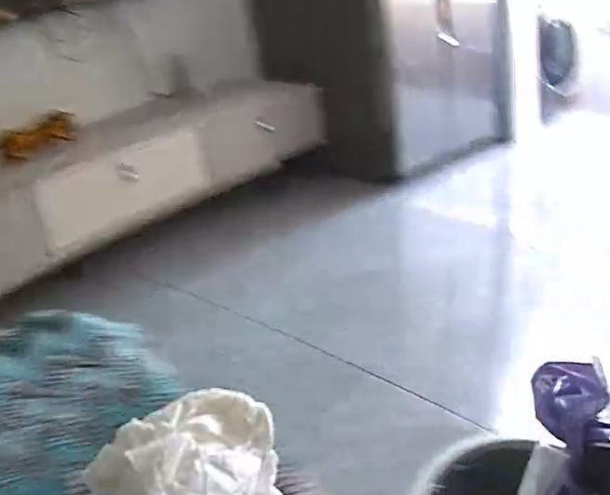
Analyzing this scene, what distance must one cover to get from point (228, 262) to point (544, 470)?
1477 millimetres

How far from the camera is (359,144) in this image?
7.057 ft

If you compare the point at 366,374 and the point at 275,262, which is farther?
the point at 275,262

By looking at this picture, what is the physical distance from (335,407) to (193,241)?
91.7 centimetres

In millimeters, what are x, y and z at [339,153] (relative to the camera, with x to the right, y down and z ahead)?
(139, -371, 2229)

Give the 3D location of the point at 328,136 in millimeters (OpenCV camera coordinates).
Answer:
(102, -438, 2231)

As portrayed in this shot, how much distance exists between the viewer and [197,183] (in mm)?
1815

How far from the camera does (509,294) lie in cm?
139.9

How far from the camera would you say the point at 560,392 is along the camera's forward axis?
8.66 inches

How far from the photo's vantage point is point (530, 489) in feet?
0.634

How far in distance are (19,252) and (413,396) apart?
1055 millimetres

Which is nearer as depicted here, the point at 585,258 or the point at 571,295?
the point at 571,295

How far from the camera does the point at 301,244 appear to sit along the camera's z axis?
5.629 ft

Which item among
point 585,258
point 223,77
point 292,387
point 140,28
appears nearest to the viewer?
point 292,387

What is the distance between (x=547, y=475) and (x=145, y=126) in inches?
64.25

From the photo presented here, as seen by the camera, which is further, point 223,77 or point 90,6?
point 223,77

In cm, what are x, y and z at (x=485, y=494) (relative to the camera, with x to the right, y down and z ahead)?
(21.9, 26.8, 59.7)

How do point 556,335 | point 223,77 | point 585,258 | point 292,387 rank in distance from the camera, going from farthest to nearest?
1. point 223,77
2. point 585,258
3. point 556,335
4. point 292,387

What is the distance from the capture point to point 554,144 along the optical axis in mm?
2772

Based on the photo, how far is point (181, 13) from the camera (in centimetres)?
196.5

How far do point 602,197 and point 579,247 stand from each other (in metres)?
0.595

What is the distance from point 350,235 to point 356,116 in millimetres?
581

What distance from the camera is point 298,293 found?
1449mm
